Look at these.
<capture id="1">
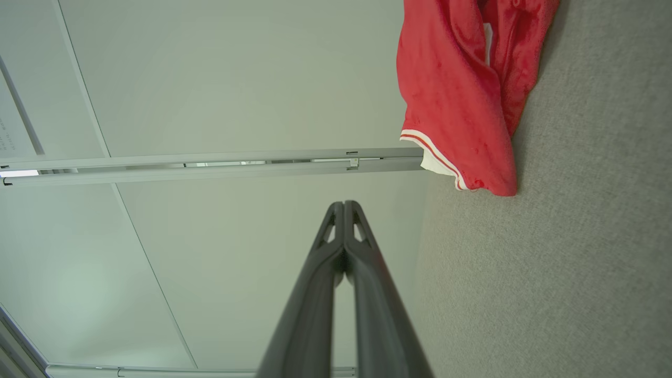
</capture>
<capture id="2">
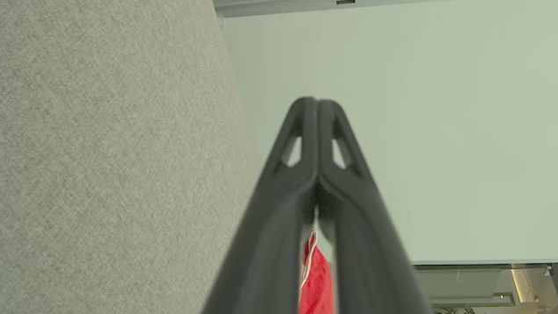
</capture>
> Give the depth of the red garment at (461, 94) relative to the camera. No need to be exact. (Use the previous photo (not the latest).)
The red garment at (461, 94) lies at roughly 20 cm from the camera.
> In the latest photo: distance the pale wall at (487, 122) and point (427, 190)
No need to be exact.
The Euclidean distance from the pale wall at (487, 122) to point (427, 190) measures 26 cm.
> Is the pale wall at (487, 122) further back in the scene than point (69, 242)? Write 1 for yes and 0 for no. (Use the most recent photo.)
1
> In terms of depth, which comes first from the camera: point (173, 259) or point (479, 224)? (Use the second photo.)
When point (173, 259) and point (479, 224) are compared by distance to the camera, the closer is point (173, 259).
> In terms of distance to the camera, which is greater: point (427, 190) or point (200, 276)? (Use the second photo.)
Comparing point (427, 190) with point (200, 276), the object at greater depth is point (427, 190).
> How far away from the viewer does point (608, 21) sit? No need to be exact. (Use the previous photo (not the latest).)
The distance from the camera to point (608, 21) is 12 cm.
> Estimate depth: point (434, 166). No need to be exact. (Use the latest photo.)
The range from the camera to point (434, 166) is 101 cm.
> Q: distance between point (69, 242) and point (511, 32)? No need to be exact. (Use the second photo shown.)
The estimated distance from point (511, 32) to point (69, 242) is 76 cm.
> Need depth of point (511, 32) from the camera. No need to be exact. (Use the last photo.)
The distance between the lens and point (511, 32) is 71 cm.
